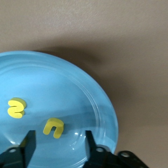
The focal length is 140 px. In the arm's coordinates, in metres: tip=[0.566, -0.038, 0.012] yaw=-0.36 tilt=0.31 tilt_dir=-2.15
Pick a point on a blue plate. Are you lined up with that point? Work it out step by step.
Blue plate: pixel (95, 101)
Spot straight below the gripper: (60, 131)
Error right in the image ≈ 0.040 m
Error up in the image ≈ 0.046 m
Image right, in the arm's axes = (cos(yaw), sin(yaw)) = (cos(-0.36), sin(-0.36)) = (0.936, -0.352)
Image up, in the arm's axes = (-sin(yaw), cos(yaw)) = (0.352, 0.936)
Move = error right × image right + error up × image up = 0.040 × (0.936, -0.352) + 0.046 × (0.352, 0.936) = (0.054, 0.029) m
Target = tip + move = (0.566, -0.038) + (0.054, 0.029) = (0.620, -0.009) m
Distance to move = √(0.054² + 0.029²) = 0.061 m
Lined up (within 0.02 m)? 0.061 ≥ 0.02, so no
